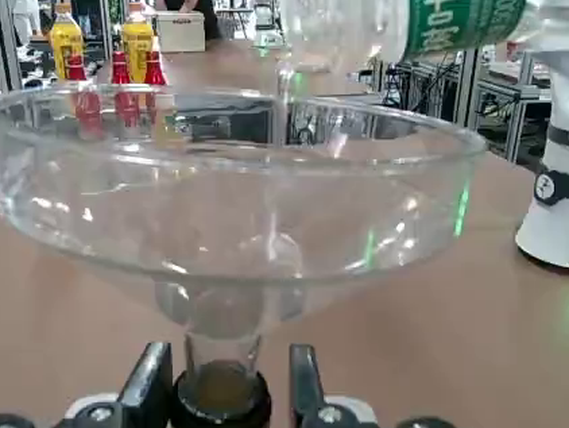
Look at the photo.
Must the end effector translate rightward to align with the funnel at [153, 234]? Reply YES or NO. NO.
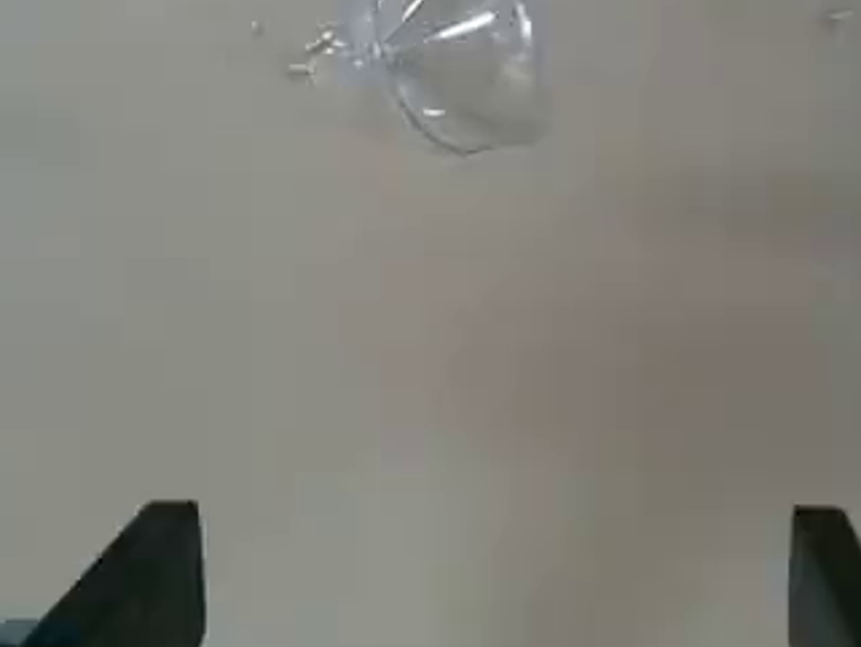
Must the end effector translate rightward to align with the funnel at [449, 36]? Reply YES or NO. NO.
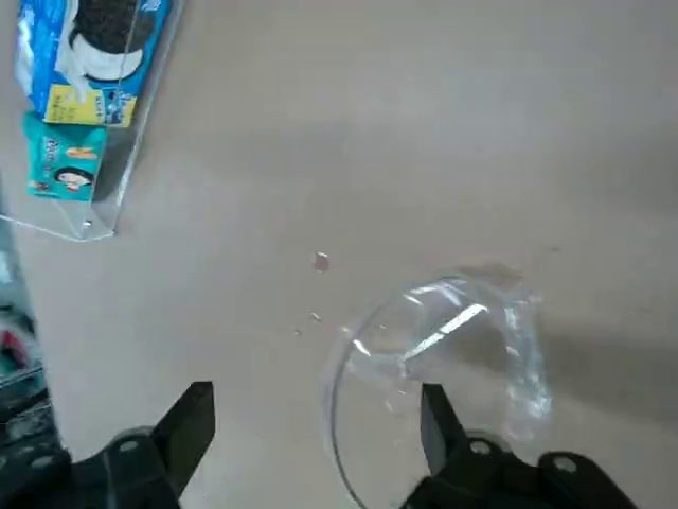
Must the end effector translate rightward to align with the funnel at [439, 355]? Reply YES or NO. YES.
